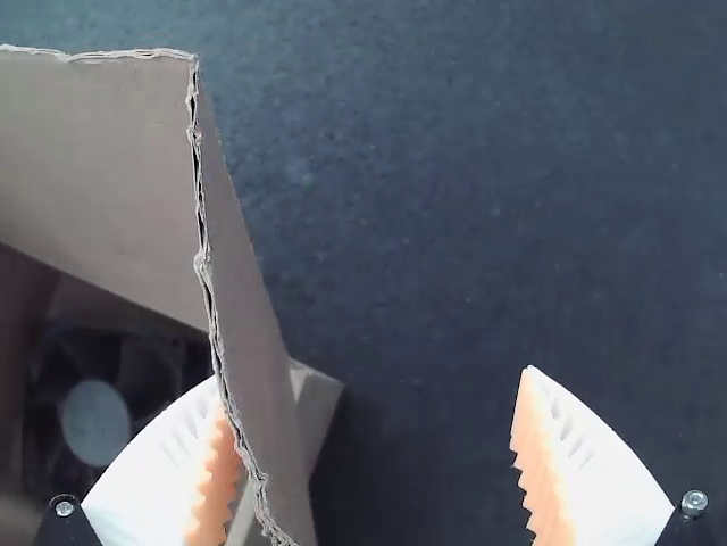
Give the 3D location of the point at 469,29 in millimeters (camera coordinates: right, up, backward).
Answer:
(55, 145, -321)

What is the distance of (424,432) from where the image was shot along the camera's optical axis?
0.900 ft

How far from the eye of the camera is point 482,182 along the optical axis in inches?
11.77

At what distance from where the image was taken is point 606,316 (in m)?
0.28

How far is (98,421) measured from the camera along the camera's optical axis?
0.847ft

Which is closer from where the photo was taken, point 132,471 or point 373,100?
point 132,471

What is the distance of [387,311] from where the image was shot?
0.946 ft

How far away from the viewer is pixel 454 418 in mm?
274

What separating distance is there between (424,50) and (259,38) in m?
0.10

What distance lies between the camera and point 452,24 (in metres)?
0.32

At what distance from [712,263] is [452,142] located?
15.1 cm

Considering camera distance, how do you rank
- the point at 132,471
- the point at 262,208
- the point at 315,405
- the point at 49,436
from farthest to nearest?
the point at 262,208
the point at 49,436
the point at 315,405
the point at 132,471

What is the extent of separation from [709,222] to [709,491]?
0.14 m

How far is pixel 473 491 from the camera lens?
0.872 feet

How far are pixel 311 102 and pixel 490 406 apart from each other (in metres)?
0.18

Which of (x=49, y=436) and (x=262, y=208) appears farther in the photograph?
(x=262, y=208)

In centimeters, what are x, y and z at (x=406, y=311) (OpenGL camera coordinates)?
(1.6, -1.1, -28.8)

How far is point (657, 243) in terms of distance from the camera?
0.28 meters

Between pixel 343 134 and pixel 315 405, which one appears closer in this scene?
pixel 315 405

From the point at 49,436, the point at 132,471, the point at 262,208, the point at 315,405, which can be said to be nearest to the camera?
the point at 132,471

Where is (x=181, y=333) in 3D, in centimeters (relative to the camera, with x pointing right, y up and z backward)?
(-8.4, -2.1, -26.5)
